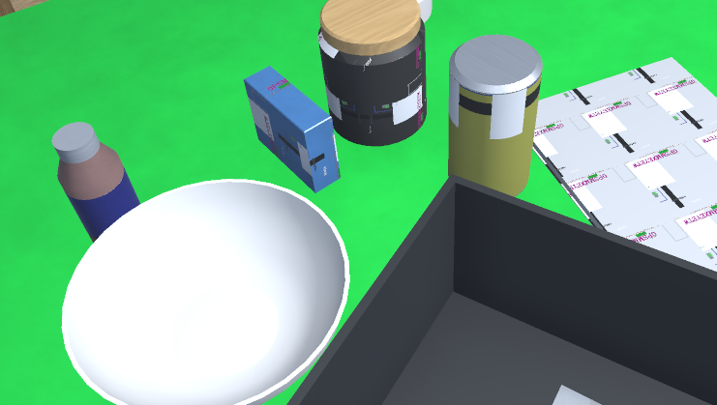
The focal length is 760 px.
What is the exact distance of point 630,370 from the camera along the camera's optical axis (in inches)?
19.64

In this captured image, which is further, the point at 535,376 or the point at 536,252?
the point at 535,376

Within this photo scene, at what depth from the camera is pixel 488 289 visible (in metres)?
0.53

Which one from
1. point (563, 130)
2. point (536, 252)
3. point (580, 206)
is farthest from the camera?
point (563, 130)

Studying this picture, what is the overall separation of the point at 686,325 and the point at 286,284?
0.27 metres

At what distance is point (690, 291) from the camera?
419 millimetres

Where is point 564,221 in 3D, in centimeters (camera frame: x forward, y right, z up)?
(43.8, 11.9, -1.1)

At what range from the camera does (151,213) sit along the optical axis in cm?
56.4

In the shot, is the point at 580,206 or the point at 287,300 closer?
the point at 287,300

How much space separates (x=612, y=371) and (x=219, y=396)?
0.860 feet

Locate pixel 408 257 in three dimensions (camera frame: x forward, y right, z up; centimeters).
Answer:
(44.0, 2.9, -3.2)

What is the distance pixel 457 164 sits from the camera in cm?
59.2

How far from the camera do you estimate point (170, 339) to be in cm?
54.4

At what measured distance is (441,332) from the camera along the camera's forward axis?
1.741ft

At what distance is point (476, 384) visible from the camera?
0.50 metres

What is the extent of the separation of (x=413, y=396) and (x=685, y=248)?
23.0 centimetres

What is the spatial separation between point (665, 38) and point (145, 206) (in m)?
0.51

